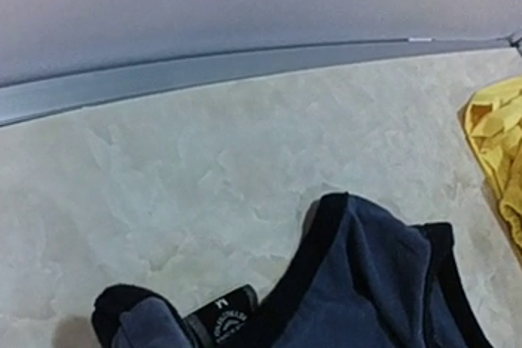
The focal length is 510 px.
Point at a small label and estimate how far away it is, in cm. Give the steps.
Position in the image: (217, 321)
Edge pixels: (216, 299), (234, 333)
Apparent span = √((234 − 216)² + (333 − 299)²) = 38 px
True span ≈ 1.9 cm
Depth = focal length × true span ÷ apparent span = 510 × 1.9 ÷ 38 = 25.5 cm
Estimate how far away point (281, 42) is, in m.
0.329
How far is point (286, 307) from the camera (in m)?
0.250
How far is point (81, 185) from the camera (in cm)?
22.8
